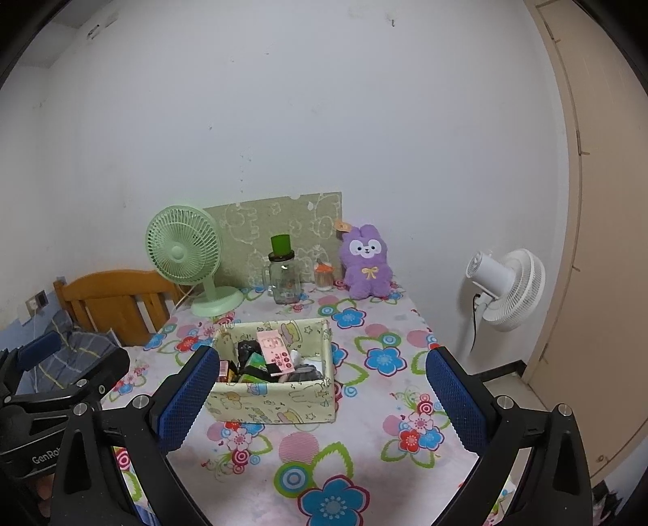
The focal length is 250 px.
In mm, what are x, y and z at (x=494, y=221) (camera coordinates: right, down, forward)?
(645, -209, 754)

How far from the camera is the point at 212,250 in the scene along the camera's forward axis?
568 mm

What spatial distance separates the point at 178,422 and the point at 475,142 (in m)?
0.967

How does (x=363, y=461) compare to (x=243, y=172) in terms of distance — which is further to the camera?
(x=243, y=172)

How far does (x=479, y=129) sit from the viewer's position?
624 millimetres

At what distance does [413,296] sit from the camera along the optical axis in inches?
33.79

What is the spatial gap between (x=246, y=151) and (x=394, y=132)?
1.492ft

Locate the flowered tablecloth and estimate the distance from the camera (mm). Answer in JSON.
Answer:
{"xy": [364, 404], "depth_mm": 357}

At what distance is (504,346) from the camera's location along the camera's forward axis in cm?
100.1

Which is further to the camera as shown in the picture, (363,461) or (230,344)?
(230,344)

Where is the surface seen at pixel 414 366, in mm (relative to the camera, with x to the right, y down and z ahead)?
(172, 166, 421)

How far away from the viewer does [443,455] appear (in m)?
0.244

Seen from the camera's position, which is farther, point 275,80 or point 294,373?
point 275,80

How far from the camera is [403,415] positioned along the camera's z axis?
1.066ft

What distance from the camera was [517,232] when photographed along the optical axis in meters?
0.769

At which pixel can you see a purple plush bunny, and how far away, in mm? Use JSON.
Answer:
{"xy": [366, 262], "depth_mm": 674}

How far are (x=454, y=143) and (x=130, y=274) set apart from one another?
1255mm

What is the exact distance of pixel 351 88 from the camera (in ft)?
1.923

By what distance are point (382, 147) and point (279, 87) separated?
36.7 cm

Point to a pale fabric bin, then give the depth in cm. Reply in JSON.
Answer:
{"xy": [276, 374], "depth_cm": 35.2}
